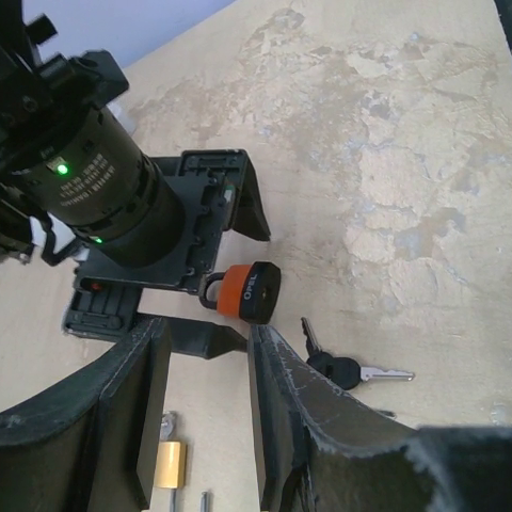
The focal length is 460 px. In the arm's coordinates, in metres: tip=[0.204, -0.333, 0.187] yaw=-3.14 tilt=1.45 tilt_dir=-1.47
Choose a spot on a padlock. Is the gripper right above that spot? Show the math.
Padlock: pixel (252, 282)
Where the gripper would land: (392, 432)
Offset right in the image ≈ -0.074 m
Offset up in the image ≈ 0.110 m
Image right, in the arm's axes = (cos(yaw), sin(yaw)) = (cos(-3.14), sin(-3.14)) = (-1.000, -0.002)
Image up, in the arm's axes = (-sin(yaw), cos(yaw)) = (0.002, -1.000)
Move = offset right × image right + offset up × image up = -0.074 × (-1.000, -0.002) + 0.110 × (0.002, -1.000) = (0.074, -0.110) m
Goal = tip + move = (0.204, -0.333) + (0.074, -0.110) = (0.278, -0.443) m
Length of the move = √(0.074² + (-0.110)²) = 0.133 m
Lined up (within 0.02 m)? 0.133 ≥ 0.02, so no
